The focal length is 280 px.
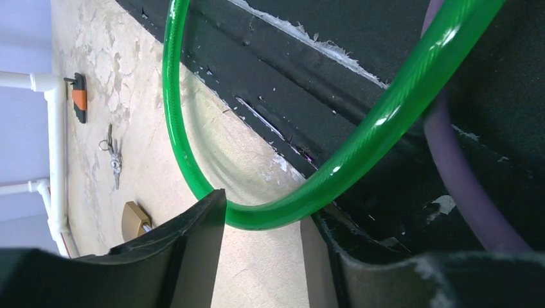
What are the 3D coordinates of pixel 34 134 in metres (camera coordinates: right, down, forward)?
(-0.617, -0.056, 0.694)

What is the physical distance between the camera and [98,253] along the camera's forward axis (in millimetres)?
439

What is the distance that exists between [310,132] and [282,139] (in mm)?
20

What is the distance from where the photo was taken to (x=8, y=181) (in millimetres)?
726

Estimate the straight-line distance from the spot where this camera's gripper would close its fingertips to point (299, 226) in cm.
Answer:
2.7

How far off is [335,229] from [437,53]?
63 mm

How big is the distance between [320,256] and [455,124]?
66 millimetres

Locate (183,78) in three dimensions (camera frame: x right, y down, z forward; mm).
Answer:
(-77, -64, 226)

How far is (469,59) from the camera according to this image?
9.2cm

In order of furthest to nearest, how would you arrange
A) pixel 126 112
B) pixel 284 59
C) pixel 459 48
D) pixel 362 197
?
pixel 126 112
pixel 284 59
pixel 362 197
pixel 459 48

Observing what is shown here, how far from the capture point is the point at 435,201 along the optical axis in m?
0.11

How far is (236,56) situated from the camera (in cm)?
17.4

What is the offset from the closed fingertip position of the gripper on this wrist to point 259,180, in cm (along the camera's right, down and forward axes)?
(-0.3, -0.9, 2.8)

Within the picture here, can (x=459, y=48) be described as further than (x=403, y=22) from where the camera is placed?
No

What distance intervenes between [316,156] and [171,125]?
120 millimetres

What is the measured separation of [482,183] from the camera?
0.305ft

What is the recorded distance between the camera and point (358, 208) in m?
0.13

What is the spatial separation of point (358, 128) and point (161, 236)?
0.07 metres

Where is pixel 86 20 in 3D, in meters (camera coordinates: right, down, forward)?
(-0.279, -0.200, 0.400)

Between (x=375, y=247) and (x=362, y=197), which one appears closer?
(x=375, y=247)

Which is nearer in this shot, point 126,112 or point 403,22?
point 403,22

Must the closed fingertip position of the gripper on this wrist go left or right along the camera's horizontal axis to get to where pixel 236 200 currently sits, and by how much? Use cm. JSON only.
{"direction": "left", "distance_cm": 2.0}

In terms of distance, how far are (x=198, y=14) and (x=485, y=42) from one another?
0.18 m

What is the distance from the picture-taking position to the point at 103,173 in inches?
15.27

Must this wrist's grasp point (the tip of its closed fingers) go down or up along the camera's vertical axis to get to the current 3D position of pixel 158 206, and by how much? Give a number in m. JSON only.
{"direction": "down", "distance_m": 0.027}

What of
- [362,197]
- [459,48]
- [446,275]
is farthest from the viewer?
[362,197]

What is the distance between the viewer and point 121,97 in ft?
1.07
